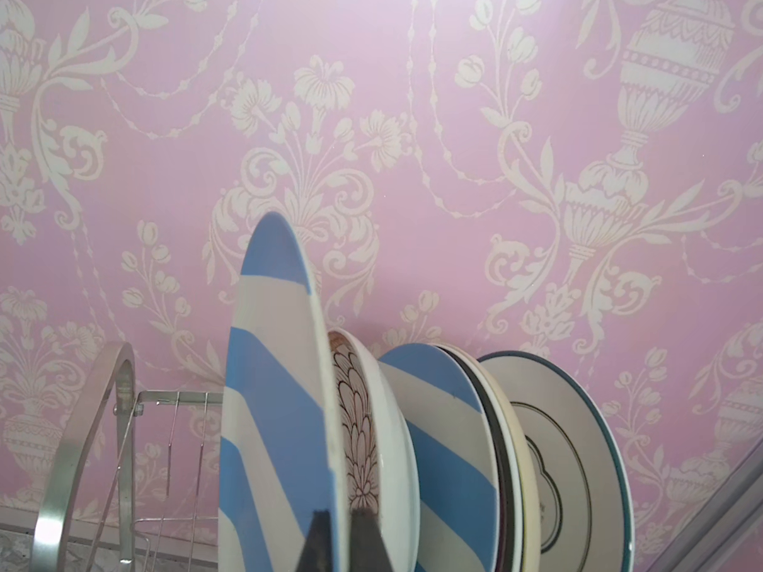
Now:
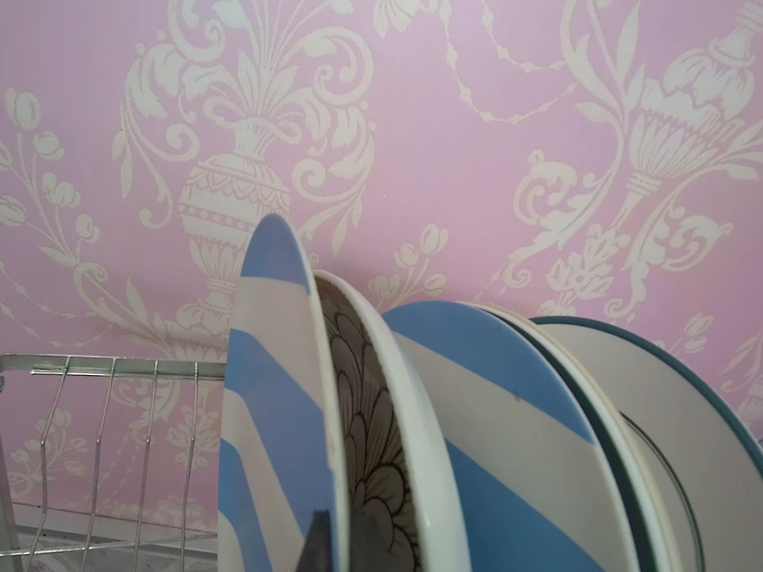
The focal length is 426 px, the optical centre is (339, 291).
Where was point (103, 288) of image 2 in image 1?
[190, 348]
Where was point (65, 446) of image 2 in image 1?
[154, 476]
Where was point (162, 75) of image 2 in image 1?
[236, 205]
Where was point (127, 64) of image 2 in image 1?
[214, 201]
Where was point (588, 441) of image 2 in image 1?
[480, 412]
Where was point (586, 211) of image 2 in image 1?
[542, 274]
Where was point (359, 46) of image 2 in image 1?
[363, 178]
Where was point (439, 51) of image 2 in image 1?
[417, 177]
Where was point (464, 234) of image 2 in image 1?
[451, 295]
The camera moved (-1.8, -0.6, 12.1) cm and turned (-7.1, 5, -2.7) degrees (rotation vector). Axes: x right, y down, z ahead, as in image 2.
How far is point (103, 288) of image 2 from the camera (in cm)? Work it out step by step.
In image 1: (190, 348)
Lens distortion: small
Without the rotation = (190, 348) rotated by (7.1, -5, 2.7) degrees = (147, 288)
Shift in x = 147 - 103 = 44 px
Pixels from centre = 147 - 339 = -192 px
Depth = (focal length · move right - pixels from centre · move ahead) / shift = (426 · (-1.8) - (-192) · 12.1) / 44 = (-766.8 - (-2323.2)) / 44 = 1556.4 / 44 = 35.4 cm
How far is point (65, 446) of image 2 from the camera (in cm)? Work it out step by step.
In image 1: (154, 476)
Lens distortion: small, but non-square pixels can throw off triangulation
Estimated depth ≈ 44.4 cm
